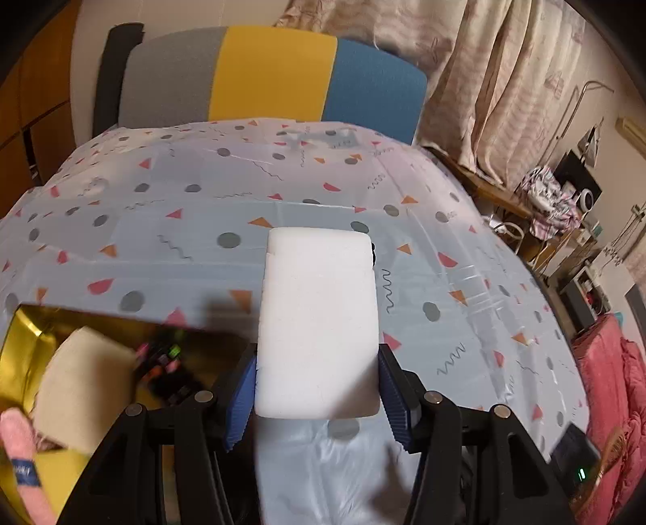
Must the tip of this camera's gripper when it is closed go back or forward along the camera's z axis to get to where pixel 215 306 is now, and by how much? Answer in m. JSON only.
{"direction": "forward", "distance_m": 0.102}

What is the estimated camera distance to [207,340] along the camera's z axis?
172 mm

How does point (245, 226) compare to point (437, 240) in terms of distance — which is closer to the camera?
point (245, 226)

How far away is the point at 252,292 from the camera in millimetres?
255

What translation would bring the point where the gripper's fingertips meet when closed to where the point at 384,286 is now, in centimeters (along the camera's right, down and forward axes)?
(8.8, -3.0, 18.5)

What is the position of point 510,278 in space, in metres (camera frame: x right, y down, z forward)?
(0.424, -0.009, 0.424)

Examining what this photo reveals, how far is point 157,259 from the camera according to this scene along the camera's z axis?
0.247 metres

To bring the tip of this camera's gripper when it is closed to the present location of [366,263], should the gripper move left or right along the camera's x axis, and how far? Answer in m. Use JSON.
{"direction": "right", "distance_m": 0.025}

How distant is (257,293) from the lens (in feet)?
0.844

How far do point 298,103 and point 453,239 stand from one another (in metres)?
0.649

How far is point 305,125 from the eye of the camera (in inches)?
25.30

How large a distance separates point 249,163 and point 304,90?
16.83 inches

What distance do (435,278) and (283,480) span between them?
1.093ft

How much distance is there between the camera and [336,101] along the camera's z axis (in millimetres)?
669

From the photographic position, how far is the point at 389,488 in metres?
0.158

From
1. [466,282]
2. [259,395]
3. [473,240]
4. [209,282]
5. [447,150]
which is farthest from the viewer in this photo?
[447,150]

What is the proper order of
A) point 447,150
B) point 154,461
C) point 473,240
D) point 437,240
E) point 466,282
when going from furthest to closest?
point 447,150 → point 473,240 → point 437,240 → point 466,282 → point 154,461

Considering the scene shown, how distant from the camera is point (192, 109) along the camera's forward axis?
1.945ft

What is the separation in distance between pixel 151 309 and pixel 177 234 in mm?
117

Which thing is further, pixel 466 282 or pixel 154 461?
pixel 466 282

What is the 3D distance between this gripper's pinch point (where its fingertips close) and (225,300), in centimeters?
14.5

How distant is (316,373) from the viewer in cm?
10.3

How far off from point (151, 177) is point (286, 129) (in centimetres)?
42.4

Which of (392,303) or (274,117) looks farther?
(274,117)

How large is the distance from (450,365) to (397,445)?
0.125m

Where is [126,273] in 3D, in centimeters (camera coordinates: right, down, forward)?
(-21.8, -1.0, 22.1)

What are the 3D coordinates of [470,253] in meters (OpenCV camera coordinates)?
(0.297, -0.055, 0.414)
